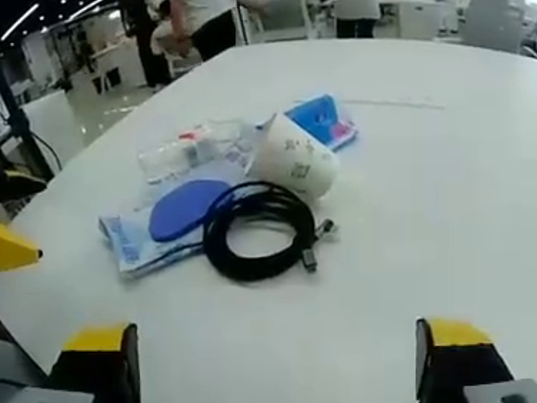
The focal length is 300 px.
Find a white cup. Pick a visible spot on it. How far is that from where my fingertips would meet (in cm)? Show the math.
Where the fingertips would meet: pixel (299, 322), depth ≈ 12.8 cm
White cup: pixel (293, 160), depth ≈ 28.8 cm
Forward = object depth − fingertip depth = 28.8 − 12.8 = 16.0 cm
Right of the fingertips ≈ 0.7 cm
Down from the fingertips ≈ -9.2 cm
Straight-line distance = √(forward² + right² + down²) = √(16.0² + 0.7² + (-9.2)²) = 18.5 cm
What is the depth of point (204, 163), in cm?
40.1
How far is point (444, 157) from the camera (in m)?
0.35
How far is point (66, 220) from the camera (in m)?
0.39
